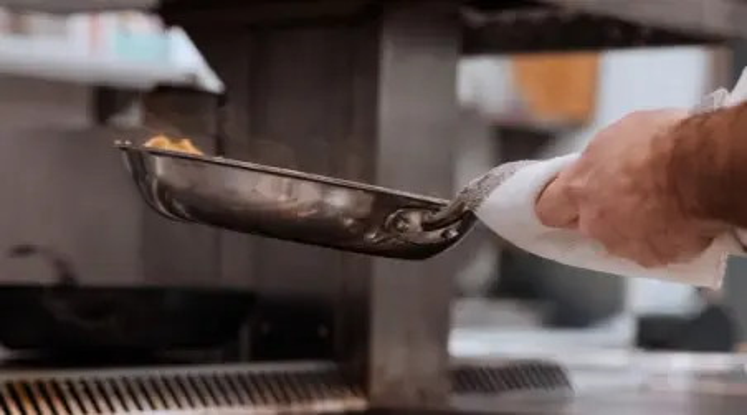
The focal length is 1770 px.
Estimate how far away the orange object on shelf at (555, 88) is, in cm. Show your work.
Edges: (514, 80), (597, 80)
Actual span ~ 18.6 cm
Span in the image = 597 - 514 = 83 px
Distance = focal length * actual span / span in the image = 1770 * 18.6 / 83 = 396.7 cm
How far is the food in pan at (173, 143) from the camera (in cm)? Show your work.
Edges: (143, 143), (203, 152)
Actual span ~ 4.1 cm
Span in the image = sqrt((203 - 143)**2 + (152 - 143)**2) = 61 px
Distance = focal length * actual span / span in the image = 1770 * 4.1 / 61 = 119.0 cm
